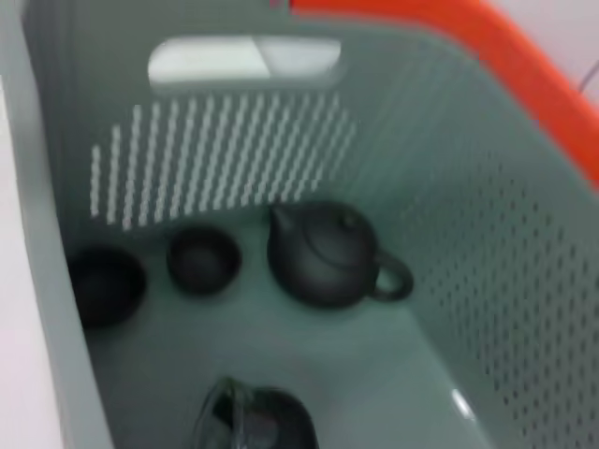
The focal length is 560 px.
**Question:** Is the spot at pixel 544,95 further away from the camera than the dark teapot @ 324,253? Return a boolean.
**Answer:** False

**Question:** The storage bin @ 487,281: less than 60 centimetres from camera? Return a boolean.
**Answer:** True

**Question:** Is it the case that the spot at pixel 132,233 is closer to the camera than the spot at pixel 548,130? Return a boolean.
**Answer:** False

**Question:** Under 40 centimetres from the camera, the spot at pixel 97,355? Return a boolean.
**Answer:** True

**Question:** Measure how far the dark teapot @ 324,253 and the storage bin @ 487,281 are from each other. Measure in centimeters. No need to be exact. Spell it out.
**Answer:** Ten centimetres.

